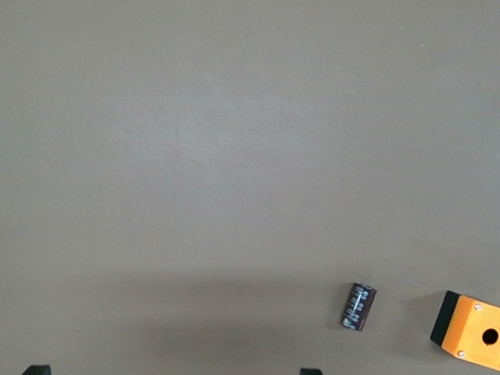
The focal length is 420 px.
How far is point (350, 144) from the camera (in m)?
0.579
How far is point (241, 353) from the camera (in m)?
0.604
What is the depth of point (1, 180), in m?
0.590
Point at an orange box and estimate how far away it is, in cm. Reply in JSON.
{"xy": [473, 329], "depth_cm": 53.7}
